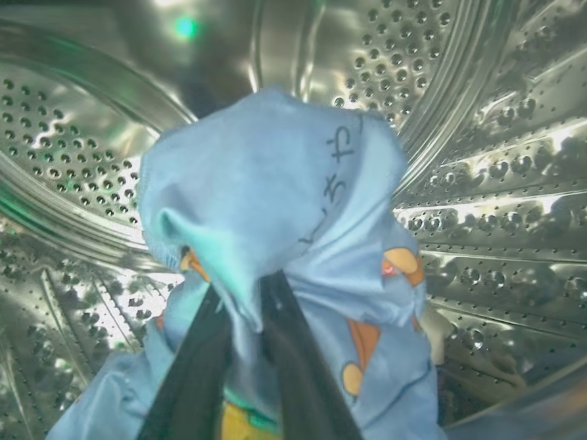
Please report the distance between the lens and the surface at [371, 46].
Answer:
27.5 centimeters.
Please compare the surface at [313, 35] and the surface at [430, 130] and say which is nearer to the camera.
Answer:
The surface at [313, 35].
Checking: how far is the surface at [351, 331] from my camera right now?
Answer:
9.8 centimeters.
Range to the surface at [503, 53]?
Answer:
25.5 centimeters.
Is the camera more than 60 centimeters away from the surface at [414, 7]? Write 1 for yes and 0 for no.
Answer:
0
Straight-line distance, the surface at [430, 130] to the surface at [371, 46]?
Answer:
9.7 centimeters.
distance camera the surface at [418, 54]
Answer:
28.2 centimeters.
